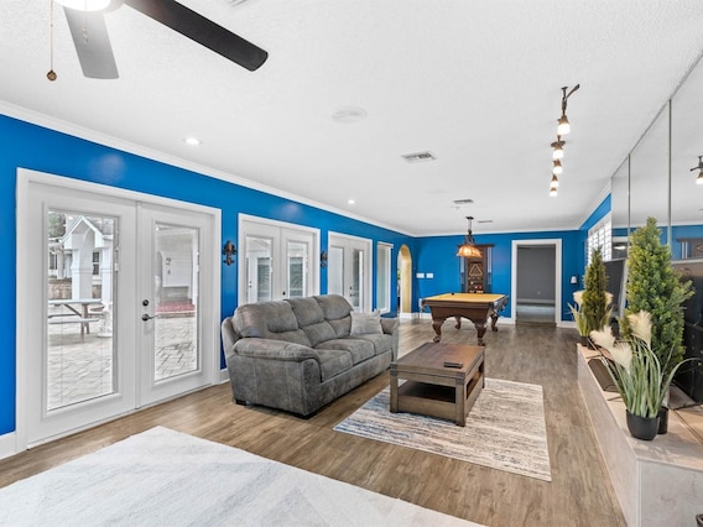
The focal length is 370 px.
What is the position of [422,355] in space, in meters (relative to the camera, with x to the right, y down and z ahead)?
(0.73, 0.95, 3.82)

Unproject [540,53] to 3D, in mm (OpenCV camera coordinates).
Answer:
(1018, -1133, 1997)

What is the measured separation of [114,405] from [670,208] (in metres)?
4.76

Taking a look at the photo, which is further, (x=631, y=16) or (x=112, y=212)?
(x=112, y=212)

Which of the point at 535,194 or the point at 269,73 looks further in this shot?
the point at 535,194

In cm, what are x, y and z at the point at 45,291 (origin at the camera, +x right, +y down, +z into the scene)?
(-245, 22, 295)

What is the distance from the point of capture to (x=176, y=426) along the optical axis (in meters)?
3.23

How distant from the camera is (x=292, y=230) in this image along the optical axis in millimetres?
5758

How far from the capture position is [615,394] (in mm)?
2730

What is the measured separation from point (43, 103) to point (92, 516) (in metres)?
2.76

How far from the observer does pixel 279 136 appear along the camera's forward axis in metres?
3.32

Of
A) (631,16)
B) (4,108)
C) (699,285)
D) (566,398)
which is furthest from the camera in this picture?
(566,398)

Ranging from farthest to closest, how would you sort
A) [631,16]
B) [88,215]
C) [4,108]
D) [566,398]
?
[566,398], [88,215], [4,108], [631,16]

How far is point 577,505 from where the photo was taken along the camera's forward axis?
2.17 meters

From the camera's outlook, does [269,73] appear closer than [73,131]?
Yes

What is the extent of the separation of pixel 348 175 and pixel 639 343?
3390 mm

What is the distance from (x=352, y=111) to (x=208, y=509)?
2757mm

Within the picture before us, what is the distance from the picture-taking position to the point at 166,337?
394cm

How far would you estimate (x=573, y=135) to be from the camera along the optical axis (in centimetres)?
322

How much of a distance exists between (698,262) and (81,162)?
4505 millimetres

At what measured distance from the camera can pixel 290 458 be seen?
8.78 feet

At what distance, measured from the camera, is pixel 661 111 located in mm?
2682

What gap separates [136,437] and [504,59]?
3.76 m
